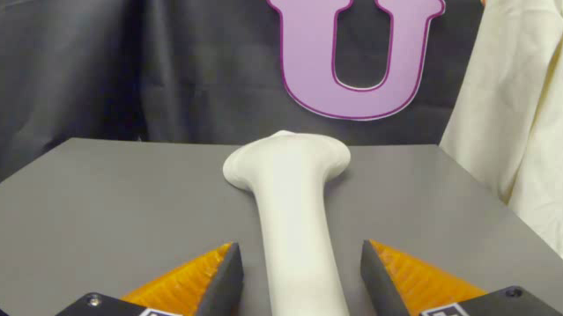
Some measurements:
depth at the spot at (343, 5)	16.3 in
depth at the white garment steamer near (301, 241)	5.8 in
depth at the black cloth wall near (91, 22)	12.1 in
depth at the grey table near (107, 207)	8.8 in
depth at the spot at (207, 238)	7.8 in
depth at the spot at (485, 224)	7.4 in
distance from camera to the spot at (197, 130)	20.9 in
